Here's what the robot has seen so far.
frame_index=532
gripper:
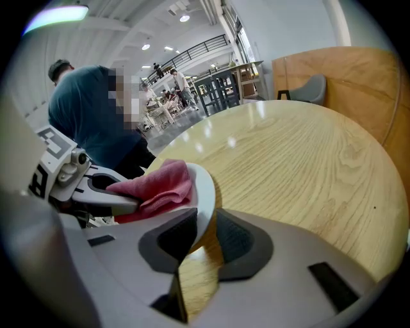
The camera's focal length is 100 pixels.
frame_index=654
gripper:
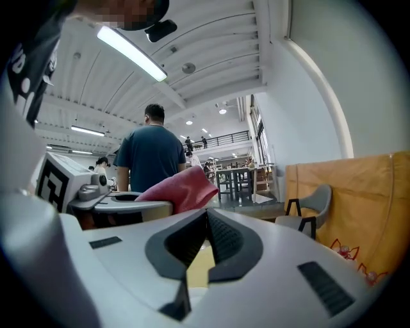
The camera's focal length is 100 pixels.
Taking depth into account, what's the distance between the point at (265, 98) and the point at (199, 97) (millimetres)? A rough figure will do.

1643 millimetres.

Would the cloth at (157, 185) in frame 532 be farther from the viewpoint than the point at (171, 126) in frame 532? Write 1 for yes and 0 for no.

0

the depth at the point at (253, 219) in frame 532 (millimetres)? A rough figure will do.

70 millimetres.

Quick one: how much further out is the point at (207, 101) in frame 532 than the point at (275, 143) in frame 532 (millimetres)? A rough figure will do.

2358 millimetres.

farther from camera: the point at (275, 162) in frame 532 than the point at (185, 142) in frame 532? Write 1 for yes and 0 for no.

0

